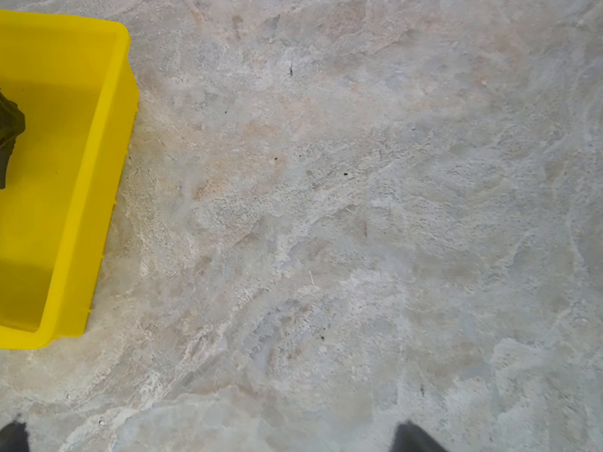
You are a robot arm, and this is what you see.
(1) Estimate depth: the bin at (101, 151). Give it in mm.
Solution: 259
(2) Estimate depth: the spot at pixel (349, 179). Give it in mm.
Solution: 356
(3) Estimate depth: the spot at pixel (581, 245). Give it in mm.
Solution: 368
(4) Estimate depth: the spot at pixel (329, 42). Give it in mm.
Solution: 398
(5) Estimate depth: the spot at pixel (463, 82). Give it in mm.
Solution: 402
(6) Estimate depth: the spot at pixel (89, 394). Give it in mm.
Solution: 271
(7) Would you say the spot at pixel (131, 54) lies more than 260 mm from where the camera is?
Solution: Yes
